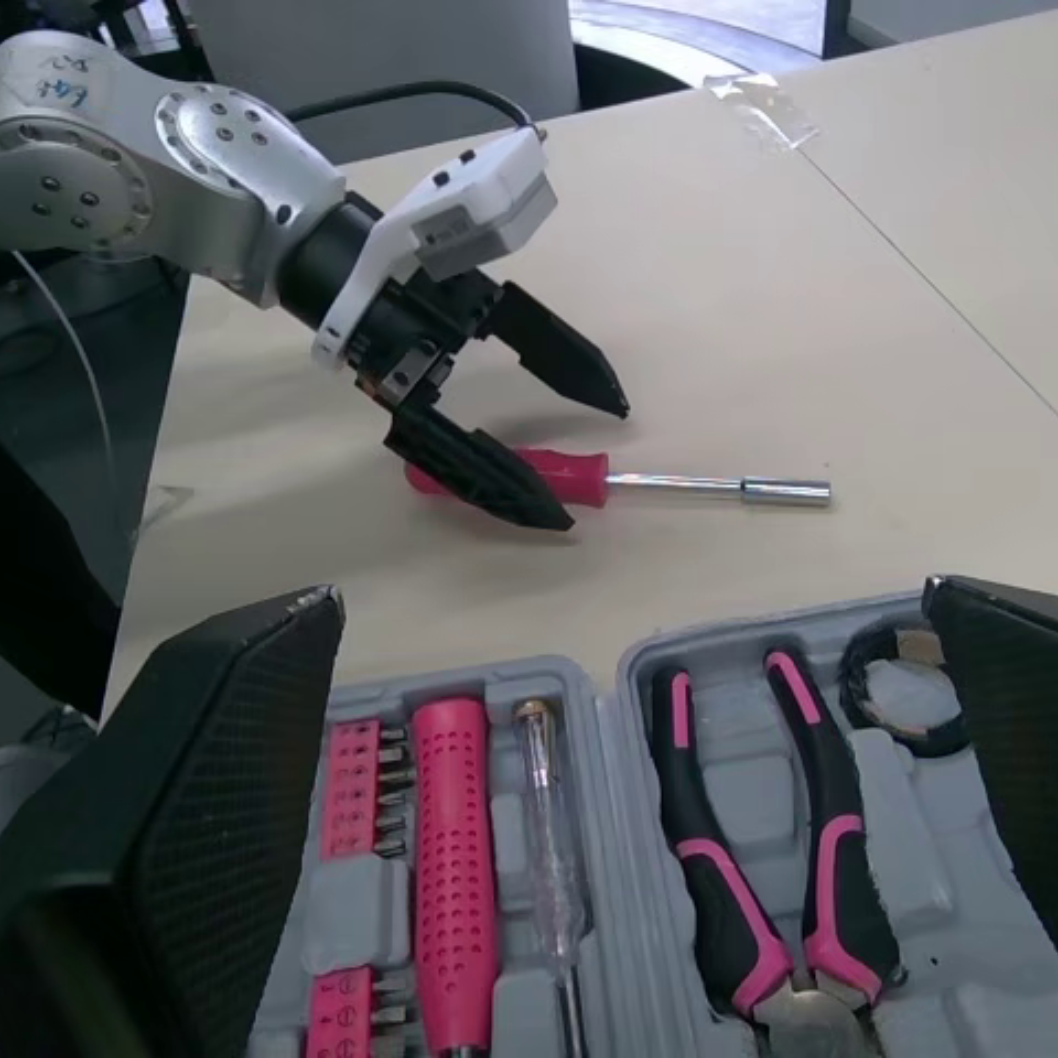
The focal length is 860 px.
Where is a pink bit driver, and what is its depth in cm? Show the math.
Pixel: (448, 849)
Edge pixels: (415, 875), (494, 873)
Span in the image = √((494 − 415)² + (875 − 873)²) = 79 px
Real span ≈ 2.2 cm
Distance = focal length × real span ÷ span in the image = 860 × 2.2 ÷ 79 = 23.9 cm
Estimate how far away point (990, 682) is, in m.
0.089
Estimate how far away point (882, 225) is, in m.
0.491
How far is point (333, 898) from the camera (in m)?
0.238
